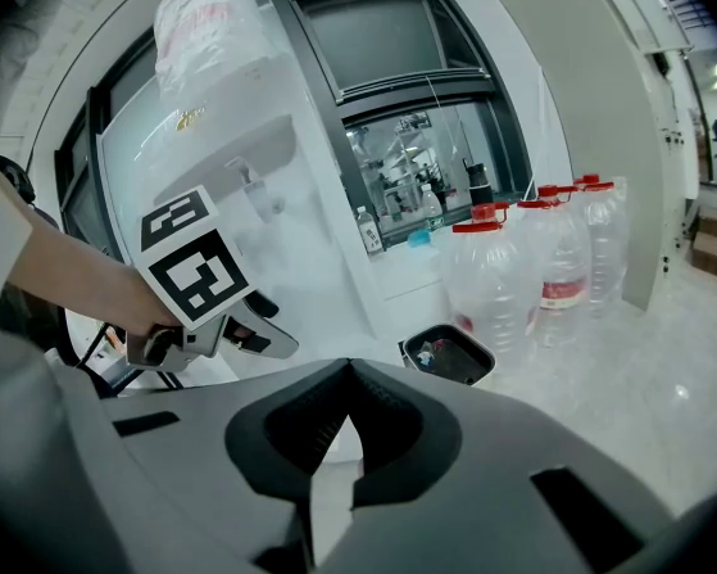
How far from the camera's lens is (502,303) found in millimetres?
417

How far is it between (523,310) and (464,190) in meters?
1.13

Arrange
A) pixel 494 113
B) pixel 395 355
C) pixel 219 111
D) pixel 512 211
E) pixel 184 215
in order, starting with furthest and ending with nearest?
1. pixel 494 113
2. pixel 512 211
3. pixel 395 355
4. pixel 219 111
5. pixel 184 215

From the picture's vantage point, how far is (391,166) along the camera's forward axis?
3.396 feet

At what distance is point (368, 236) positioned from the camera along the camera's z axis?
73.2 cm

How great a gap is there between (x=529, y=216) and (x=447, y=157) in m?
0.96

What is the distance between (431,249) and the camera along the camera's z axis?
694 mm

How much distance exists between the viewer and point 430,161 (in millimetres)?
1051

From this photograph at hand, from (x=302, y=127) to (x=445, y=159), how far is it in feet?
4.30

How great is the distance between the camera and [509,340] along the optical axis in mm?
454

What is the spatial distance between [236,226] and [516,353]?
73.6 centimetres

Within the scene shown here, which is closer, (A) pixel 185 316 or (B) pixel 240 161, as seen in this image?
(A) pixel 185 316

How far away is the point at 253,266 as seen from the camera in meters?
0.26

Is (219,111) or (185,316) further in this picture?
(219,111)

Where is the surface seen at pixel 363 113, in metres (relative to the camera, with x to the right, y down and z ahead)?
(0.025, -0.755, 0.659)

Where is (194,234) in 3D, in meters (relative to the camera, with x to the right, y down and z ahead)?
(-0.101, -0.030, 0.095)

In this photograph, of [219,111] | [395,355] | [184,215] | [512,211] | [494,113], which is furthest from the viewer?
[494,113]

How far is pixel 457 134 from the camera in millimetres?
1024

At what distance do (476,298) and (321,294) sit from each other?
401 mm

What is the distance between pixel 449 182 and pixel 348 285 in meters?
1.29

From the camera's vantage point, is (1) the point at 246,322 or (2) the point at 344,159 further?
(2) the point at 344,159

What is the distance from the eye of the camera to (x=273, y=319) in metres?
0.29

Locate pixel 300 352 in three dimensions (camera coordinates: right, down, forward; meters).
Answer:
(-0.097, 0.112, 0.315)
